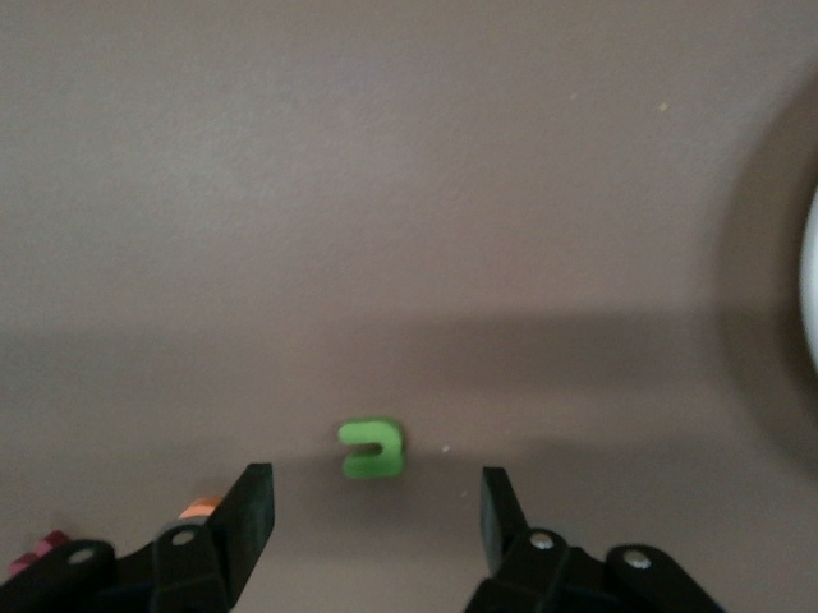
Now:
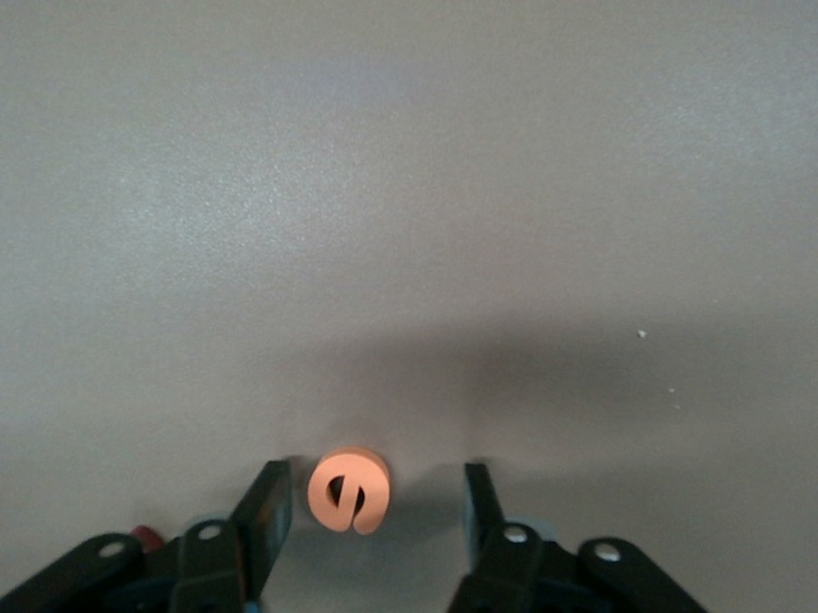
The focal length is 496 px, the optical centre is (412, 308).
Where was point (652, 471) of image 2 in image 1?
[439, 552]
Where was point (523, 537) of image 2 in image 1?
on the gripper
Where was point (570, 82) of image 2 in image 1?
[409, 245]
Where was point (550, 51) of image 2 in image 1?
[395, 218]
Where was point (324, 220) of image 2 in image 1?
[205, 328]
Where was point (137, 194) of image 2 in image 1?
[66, 289]
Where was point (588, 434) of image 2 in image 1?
[392, 517]
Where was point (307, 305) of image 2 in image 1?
[187, 390]
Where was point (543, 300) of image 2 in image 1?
[368, 412]
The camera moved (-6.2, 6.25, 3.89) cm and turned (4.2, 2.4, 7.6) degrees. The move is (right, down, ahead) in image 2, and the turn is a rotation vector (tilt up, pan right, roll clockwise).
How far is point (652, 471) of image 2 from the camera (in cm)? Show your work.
In image 1: (439, 552)
Lens distortion: small
With the camera's turn undone = (439, 552) rotated by (-4.2, -2.4, -7.6) degrees = (455, 593)
Shift in x = 455 - 652 = -197 px
Pixels from centre = 455 - 412 = 43 px
Depth = (focal length * move right - pixels from centre * move ahead) / shift = (496 * (-6.2) - 43 * 3.89) / (-197) = (-3075.2 - 167.27) / (-197) = -3242.47 / (-197) = 16.5 cm
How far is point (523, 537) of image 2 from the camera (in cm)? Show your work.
In image 1: it moves with the camera, so can't triangulate
Depth ~ 11.2 cm
